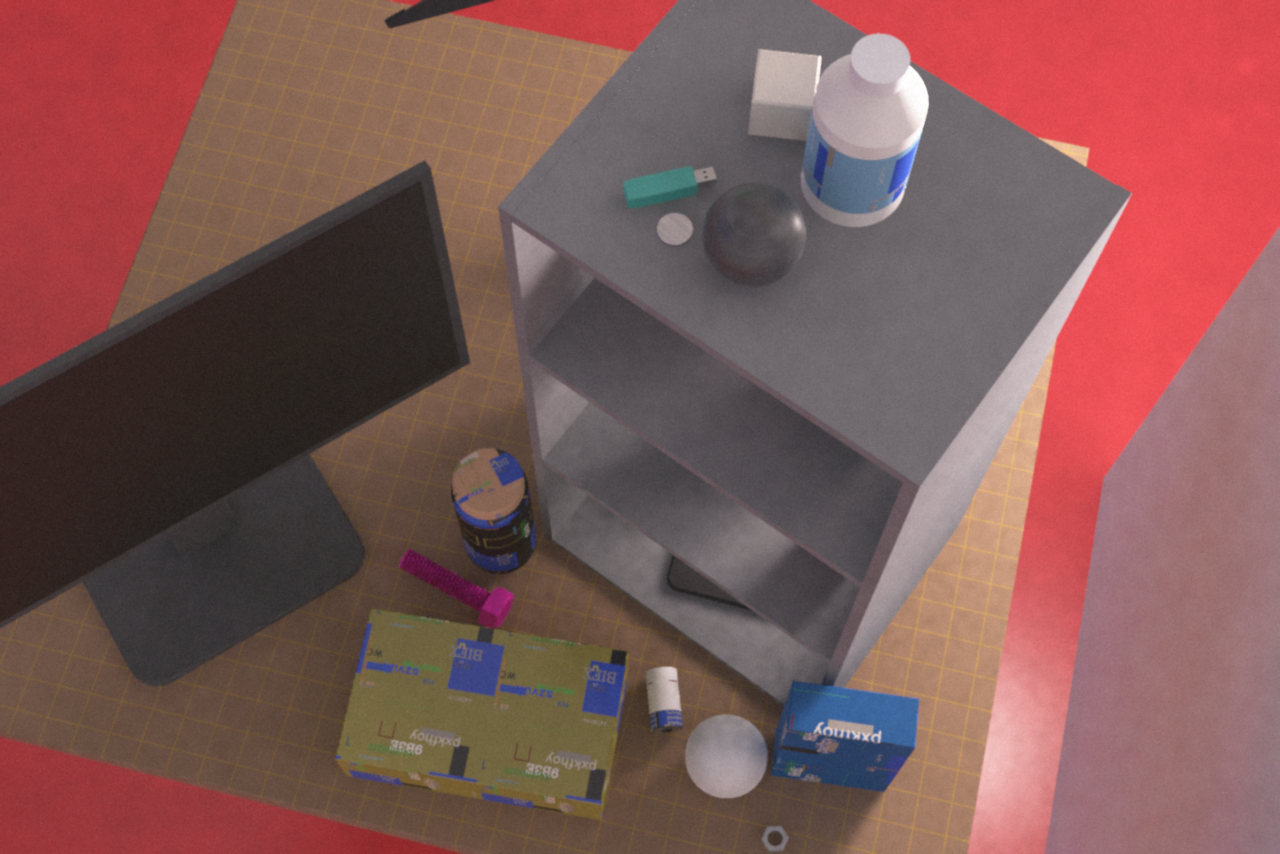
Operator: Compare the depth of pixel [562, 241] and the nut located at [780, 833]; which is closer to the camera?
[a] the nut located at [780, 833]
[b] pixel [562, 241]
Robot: [b] pixel [562, 241]
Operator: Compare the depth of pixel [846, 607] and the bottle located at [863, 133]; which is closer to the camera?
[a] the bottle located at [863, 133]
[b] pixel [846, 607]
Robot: [a] the bottle located at [863, 133]
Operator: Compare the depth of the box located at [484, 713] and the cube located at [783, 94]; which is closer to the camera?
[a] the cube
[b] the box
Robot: [a] the cube
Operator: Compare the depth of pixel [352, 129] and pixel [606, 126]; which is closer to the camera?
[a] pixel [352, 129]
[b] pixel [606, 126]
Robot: [b] pixel [606, 126]
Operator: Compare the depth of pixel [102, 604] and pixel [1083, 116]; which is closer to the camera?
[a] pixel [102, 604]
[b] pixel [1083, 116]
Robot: [a] pixel [102, 604]
